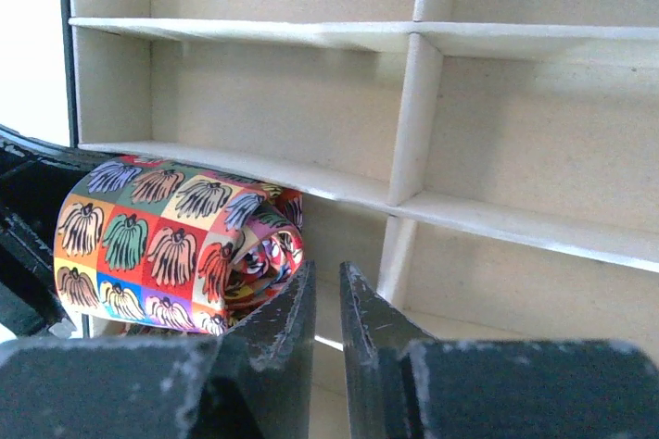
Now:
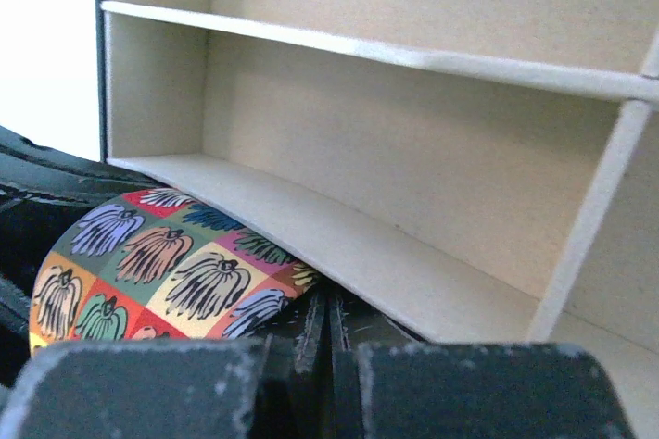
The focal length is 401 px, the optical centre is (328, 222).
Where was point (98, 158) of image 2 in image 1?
[70, 145]
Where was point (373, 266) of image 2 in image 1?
[299, 173]
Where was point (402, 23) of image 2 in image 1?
[298, 21]
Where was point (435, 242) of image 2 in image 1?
[340, 165]
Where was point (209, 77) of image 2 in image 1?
[153, 78]
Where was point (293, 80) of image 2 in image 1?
[225, 70]
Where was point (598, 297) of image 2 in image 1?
[441, 176]
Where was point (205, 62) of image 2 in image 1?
[149, 66]
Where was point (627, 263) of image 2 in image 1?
[452, 149]
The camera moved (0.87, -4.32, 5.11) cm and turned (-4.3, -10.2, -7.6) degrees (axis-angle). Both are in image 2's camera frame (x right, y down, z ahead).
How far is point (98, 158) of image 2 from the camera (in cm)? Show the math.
Same point in image 1: (70, 145)
Lens distortion: small
With the camera's turn undone = (70, 145) rotated by (4.3, 10.2, 7.6) degrees = (171, 95)
Shift in x = 171 − 98 = 73 px
Pixels from centre = 171 − 328 = -157 px
Depth = (focal length × move right − pixels from centre × move ahead) ÷ shift = (401 × 0.87 − (-157) × 5.11) ÷ 73 = (348.87 − (-802.27)) ÷ 73 = 1151.14 ÷ 73 = 15.8 cm
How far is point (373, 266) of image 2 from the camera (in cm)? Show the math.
Same point in image 1: (299, 173)
Lens distortion: small
With the camera's turn undone = (299, 173) rotated by (4.3, 10.2, 7.6) degrees = (379, 143)
Shift in y = 143 − 266 = -123 px
Pixels from centre = 143 − 222 = -79 px
Depth = (focal length × move down − pixels from centre × move ahead) ÷ shift = (401 × (-4.32) − (-79) × 5.11) ÷ (-123) = (-1732.32 − (-403.69)) ÷ (-123) = -1328.63 ÷ (-123) = 10.8 cm
